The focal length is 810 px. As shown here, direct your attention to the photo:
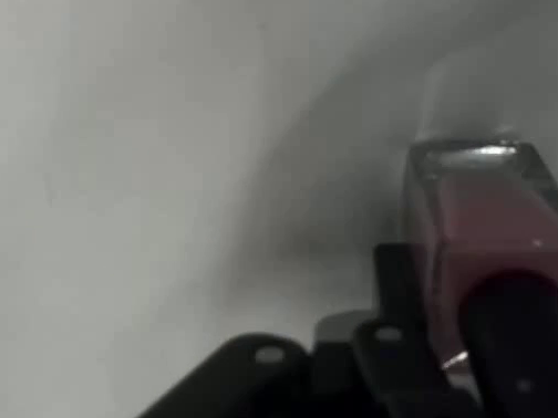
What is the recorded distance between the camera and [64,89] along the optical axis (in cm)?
17.1

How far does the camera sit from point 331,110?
16.9 centimetres

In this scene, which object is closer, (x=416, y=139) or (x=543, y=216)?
(x=543, y=216)

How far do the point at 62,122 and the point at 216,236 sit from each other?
40mm

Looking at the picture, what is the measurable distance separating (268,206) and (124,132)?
0.03m

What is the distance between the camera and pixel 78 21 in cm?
16.7

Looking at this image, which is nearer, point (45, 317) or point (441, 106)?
point (441, 106)

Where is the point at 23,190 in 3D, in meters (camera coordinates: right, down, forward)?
(-0.055, -0.004, 0.178)

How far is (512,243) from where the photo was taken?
12.9 cm

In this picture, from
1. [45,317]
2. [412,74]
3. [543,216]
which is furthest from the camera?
[45,317]

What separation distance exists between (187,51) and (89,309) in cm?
6.3

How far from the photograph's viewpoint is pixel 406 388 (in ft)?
0.36

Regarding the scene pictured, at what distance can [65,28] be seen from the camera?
0.548ft

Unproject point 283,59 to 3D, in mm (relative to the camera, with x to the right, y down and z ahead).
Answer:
(1, -31, 166)

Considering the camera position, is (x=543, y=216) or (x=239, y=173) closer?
(x=543, y=216)

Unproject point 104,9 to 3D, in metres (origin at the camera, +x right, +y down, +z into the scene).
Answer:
(-0.035, -0.040, 0.165)

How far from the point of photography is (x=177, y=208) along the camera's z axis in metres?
0.18

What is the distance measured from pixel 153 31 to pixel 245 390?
0.08 meters

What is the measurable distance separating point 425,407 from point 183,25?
0.10 meters

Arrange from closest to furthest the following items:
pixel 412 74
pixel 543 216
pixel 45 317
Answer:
pixel 543 216 < pixel 412 74 < pixel 45 317

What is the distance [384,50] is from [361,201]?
33 millimetres

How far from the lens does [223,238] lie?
0.18 m

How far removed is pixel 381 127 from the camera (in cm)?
16.9
